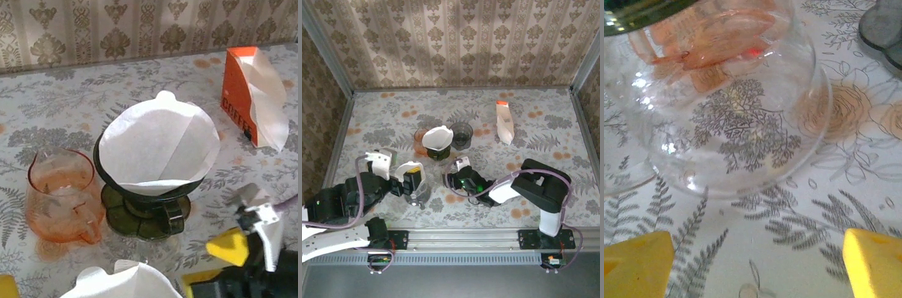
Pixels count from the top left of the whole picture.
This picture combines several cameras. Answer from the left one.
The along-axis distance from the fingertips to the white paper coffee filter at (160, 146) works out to 0.229 m.
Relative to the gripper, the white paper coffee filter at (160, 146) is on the left.
